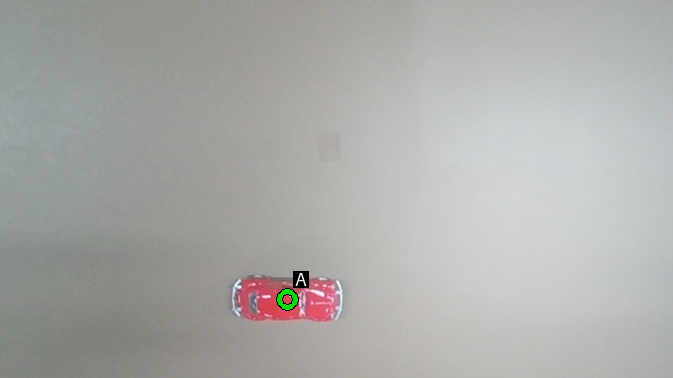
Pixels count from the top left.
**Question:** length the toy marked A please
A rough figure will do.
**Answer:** 118 mm

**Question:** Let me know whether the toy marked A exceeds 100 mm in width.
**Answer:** No

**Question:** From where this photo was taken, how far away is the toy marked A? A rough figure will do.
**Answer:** 534 mm

